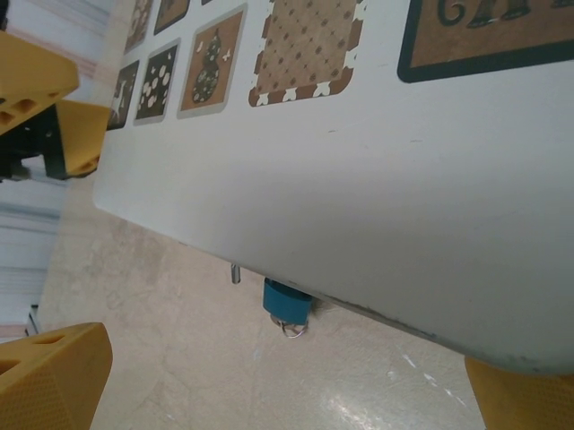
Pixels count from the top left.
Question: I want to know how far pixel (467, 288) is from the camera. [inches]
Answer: Around 2.3 in.

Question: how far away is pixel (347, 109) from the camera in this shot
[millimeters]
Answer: Around 82 mm.

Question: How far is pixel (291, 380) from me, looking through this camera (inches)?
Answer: Around 7.4 in.

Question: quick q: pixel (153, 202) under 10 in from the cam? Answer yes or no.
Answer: Yes.

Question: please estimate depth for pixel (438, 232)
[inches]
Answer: Around 2.5 in.

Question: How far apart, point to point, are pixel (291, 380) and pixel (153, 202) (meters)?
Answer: Around 0.117 m.

